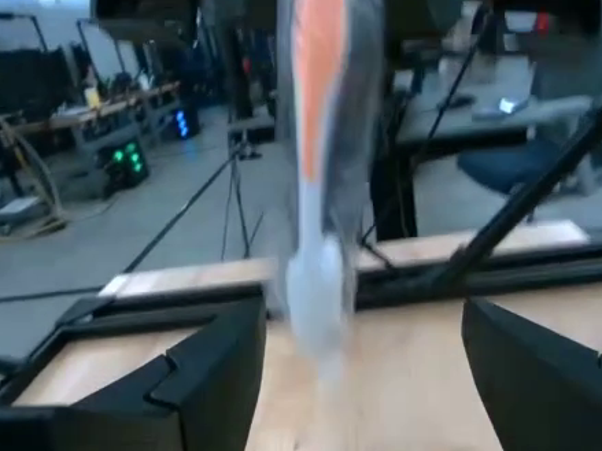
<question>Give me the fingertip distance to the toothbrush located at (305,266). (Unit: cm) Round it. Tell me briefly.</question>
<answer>Roughly 2 cm.</answer>
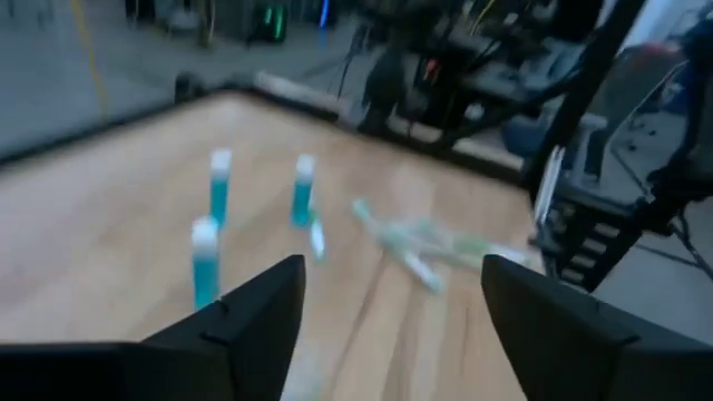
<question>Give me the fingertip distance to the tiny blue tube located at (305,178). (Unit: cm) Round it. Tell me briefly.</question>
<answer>Roughly 37 cm.</answer>
